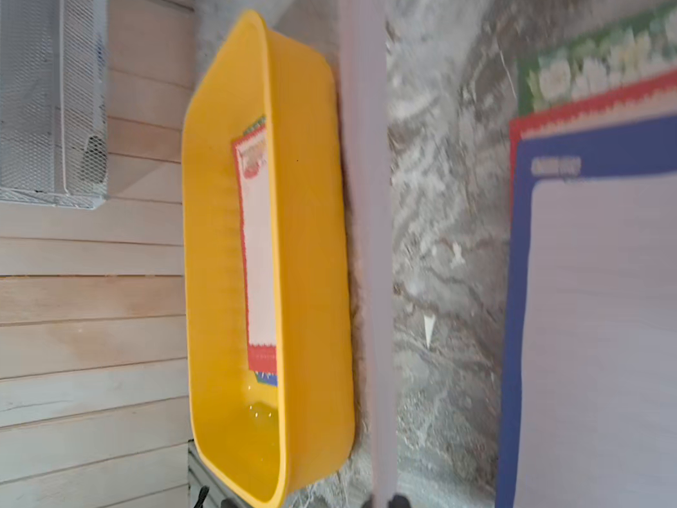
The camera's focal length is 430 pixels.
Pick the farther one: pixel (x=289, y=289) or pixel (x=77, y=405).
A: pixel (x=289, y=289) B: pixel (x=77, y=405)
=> B
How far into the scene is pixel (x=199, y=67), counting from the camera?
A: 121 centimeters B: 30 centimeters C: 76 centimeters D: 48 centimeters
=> C
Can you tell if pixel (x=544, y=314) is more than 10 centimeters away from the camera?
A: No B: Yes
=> B
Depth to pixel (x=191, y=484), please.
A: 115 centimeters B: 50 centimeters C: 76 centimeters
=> C
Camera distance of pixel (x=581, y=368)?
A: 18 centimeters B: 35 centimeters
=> A
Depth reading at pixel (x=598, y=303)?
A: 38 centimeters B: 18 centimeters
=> B
